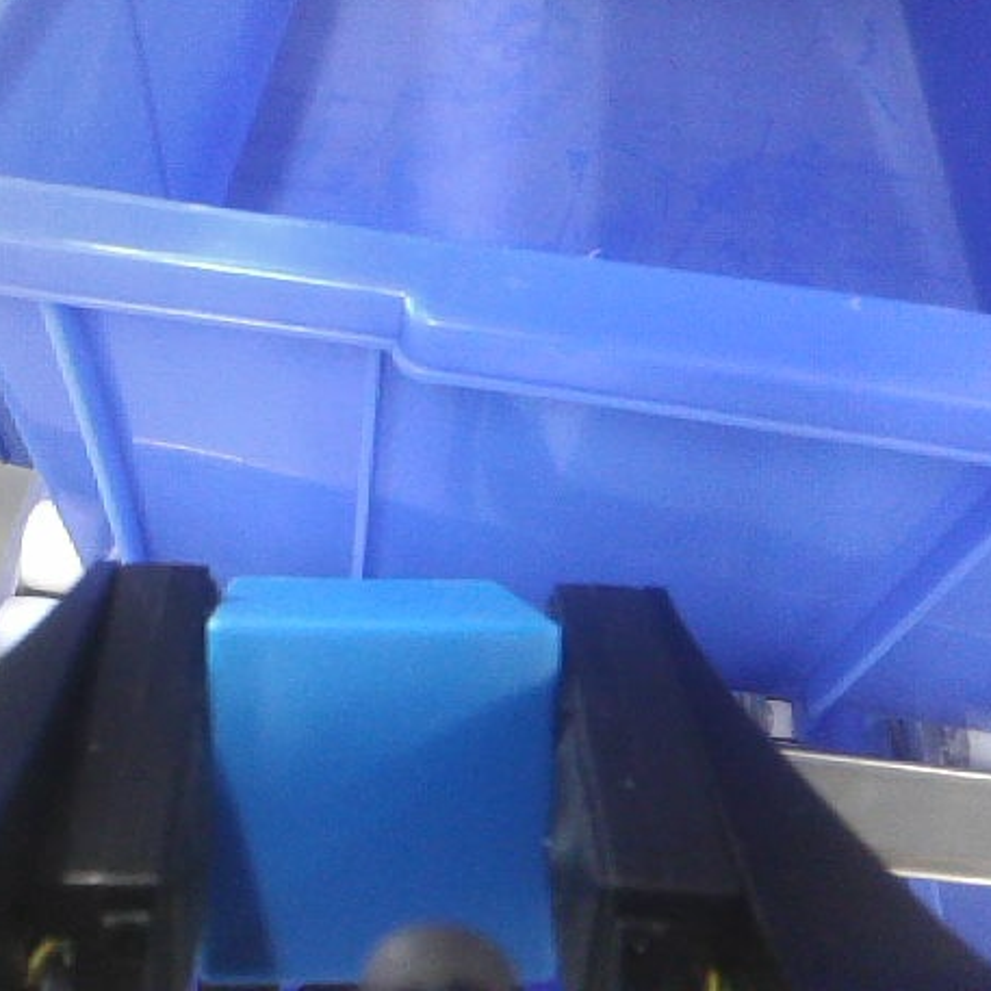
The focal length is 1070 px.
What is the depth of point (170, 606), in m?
0.111
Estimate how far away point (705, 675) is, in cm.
10.1
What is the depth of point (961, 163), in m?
0.467
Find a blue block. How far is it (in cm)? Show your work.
Position in the image: (382, 710)
Endpoints: (379, 937), (384, 582)
Size in pixels = sqrt((384 - 379)^2 + (937 - 582)^2) = 355 px
Real size: about 3.5 cm
Distance = focal length * real size / size in pixels = 1070 * 3.5 / 355 = 10.5 cm
